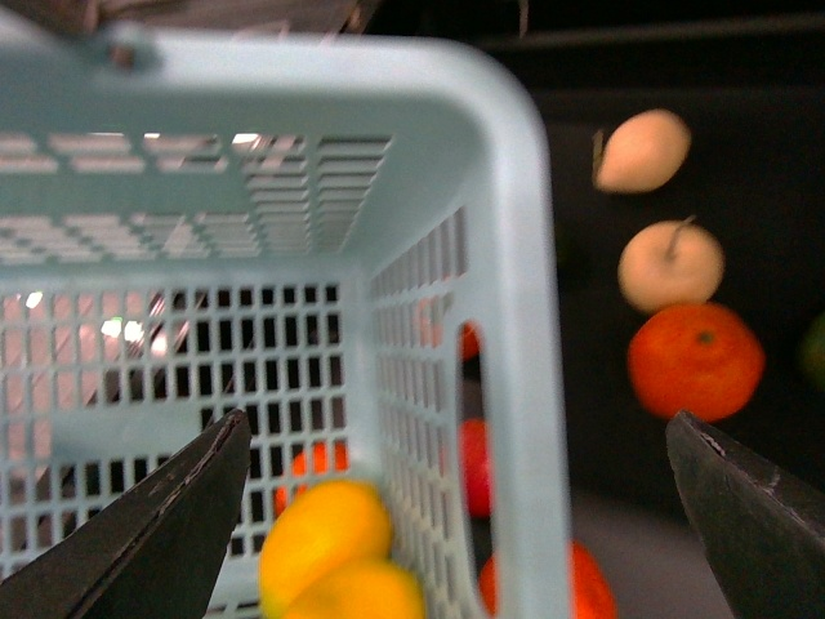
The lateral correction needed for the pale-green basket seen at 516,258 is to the right.
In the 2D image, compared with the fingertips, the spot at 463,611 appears lower.
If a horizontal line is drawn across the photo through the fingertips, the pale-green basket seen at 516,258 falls above it.
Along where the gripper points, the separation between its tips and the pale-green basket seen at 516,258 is 7 cm.
